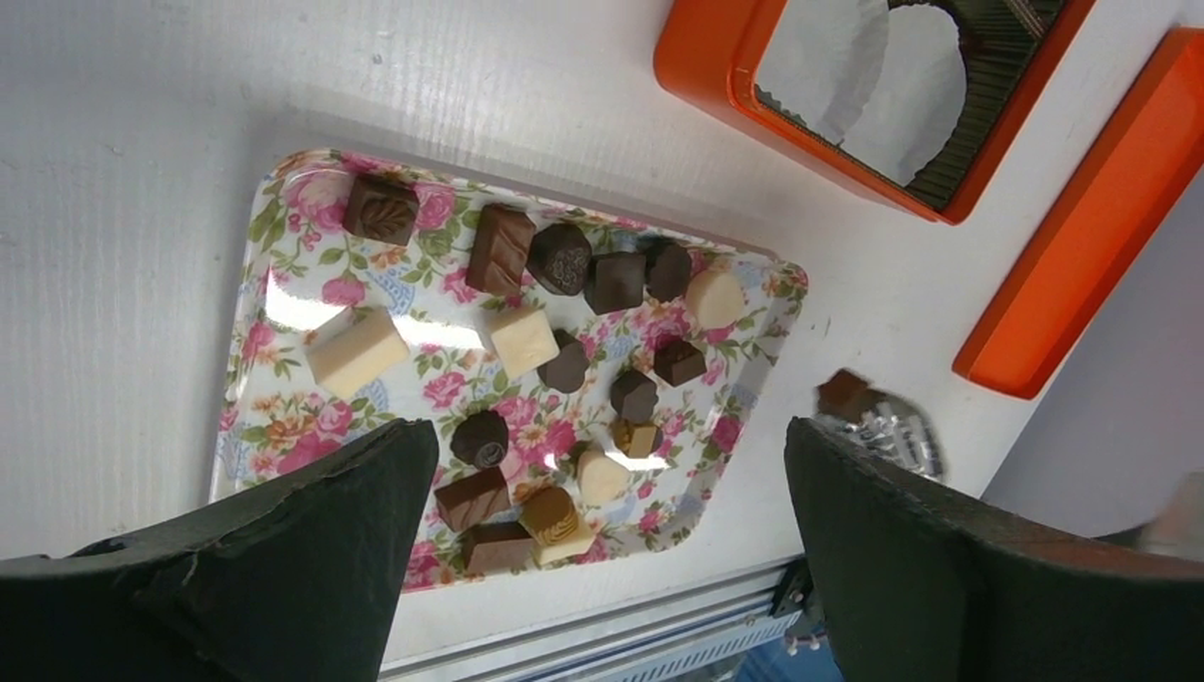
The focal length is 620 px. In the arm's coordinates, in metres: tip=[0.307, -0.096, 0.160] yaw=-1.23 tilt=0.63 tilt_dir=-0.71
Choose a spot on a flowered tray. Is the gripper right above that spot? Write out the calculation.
Flowered tray: at (320, 273)
Where the gripper would land: (423, 232)
Gap right in the picture ≈ -0.041 m
Gap up in the picture ≈ -0.009 m
Picture right, in the arm's axes = (cos(yaw), sin(yaw)) = (cos(-1.23), sin(-1.23)) = (0.334, -0.942)
Picture up, in the arm's axes = (-sin(yaw), cos(yaw)) = (0.942, 0.334)
Move = gap right * picture right + gap up * picture up = -0.041 * (0.334, -0.942) + (-0.009) * (0.942, 0.334) = (-0.022, 0.036) m
New position = tip + move = (0.307, -0.096) + (-0.022, 0.036) = (0.285, -0.060) m
Length of the move = sqrt((-0.022)^2 + 0.036^2) = 0.042 m
Lined up (within 0.02 m)? 0.042 >= 0.02, so no
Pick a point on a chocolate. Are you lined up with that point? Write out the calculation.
Chocolate: at (503, 228)
Where the gripper would land: (423, 232)
Gap right in the picture ≈ 0.029 m
Gap up in the picture ≈ 0.000 m
Picture right, in the arm's axes = (cos(yaw), sin(yaw)) = (cos(-1.23), sin(-1.23)) = (0.334, -0.942)
Picture up, in the arm's axes = (-sin(yaw), cos(yaw)) = (0.942, 0.334)
Move = gap right * picture right + gap up * picture up = 0.029 * (0.334, -0.942) + 0.000 * (0.942, 0.334) = (0.010, -0.027) m
New position = tip + move = (0.307, -0.096) + (0.010, -0.027) = (0.317, -0.123) m
Length of the move = sqrt(0.010^2 + (-0.027)^2) = 0.029 m
Lined up (within 0.02 m)? 0.029 >= 0.02, so no
